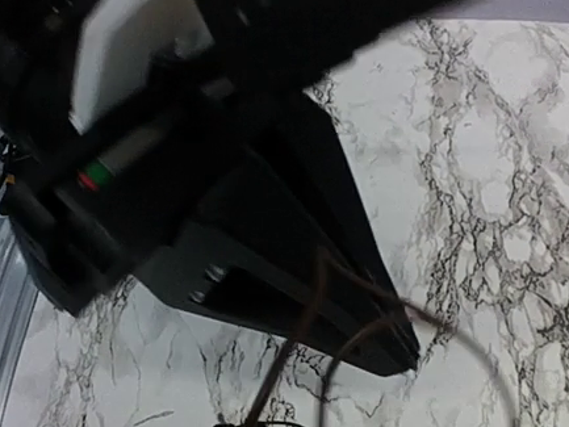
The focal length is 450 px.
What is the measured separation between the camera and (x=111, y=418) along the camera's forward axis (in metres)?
0.26

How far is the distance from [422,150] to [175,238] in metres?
0.29

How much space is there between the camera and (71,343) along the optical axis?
294mm

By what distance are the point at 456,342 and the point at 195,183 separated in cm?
22.8

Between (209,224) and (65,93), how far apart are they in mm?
52

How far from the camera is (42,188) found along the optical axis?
8.1 cm

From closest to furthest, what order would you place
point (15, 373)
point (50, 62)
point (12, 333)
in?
point (50, 62) < point (15, 373) < point (12, 333)

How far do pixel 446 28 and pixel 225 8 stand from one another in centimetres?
46.4

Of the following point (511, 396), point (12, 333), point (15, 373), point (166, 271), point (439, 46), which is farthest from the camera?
point (439, 46)

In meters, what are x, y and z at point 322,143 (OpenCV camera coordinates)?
(0.010, -0.018, 0.118)

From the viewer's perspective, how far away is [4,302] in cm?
32.3

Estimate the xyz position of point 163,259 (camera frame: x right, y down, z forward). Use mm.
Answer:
(-33, 13, 122)

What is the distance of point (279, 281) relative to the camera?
0.11 meters

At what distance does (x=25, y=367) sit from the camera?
0.937 ft

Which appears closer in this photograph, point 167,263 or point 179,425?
point 167,263

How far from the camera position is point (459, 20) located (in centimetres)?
45.6

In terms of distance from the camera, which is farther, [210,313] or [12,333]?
[12,333]

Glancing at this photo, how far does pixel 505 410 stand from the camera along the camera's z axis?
0.23 m

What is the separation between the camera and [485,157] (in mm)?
342

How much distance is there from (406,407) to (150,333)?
17.4 centimetres

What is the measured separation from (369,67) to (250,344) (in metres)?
0.29

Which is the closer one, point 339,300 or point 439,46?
point 339,300

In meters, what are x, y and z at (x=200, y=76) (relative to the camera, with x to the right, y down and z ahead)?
(-0.019, -0.032, 0.102)
